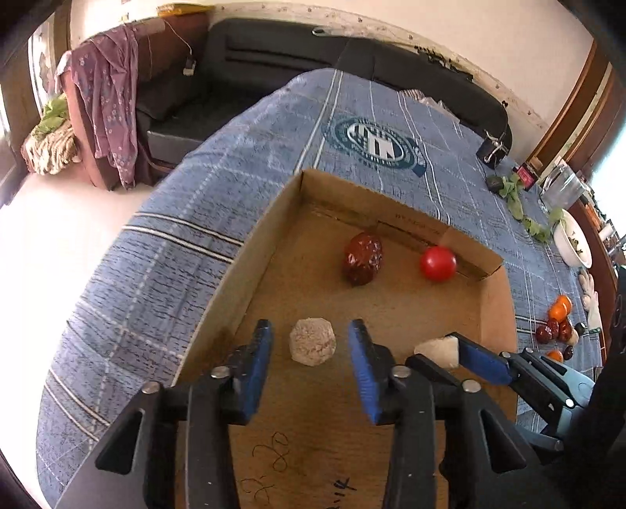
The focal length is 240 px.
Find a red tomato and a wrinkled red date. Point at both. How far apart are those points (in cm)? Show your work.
Red tomato: at (438, 263), depth ≈ 17.0 cm
Wrinkled red date: at (362, 258), depth ≈ 15.6 cm
Gap in the image plane ≈ 6.5 cm
Depth gap = 17.0 − 15.6 = 1.4 cm
Total distance = √(gap in the image plane² + depth gap²) = √(6.5² + 1.4²) = 6.6 cm
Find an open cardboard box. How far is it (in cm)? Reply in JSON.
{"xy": [243, 282], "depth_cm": 12.9}
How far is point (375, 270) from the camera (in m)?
0.161
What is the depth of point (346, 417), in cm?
11.8
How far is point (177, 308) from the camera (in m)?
0.130
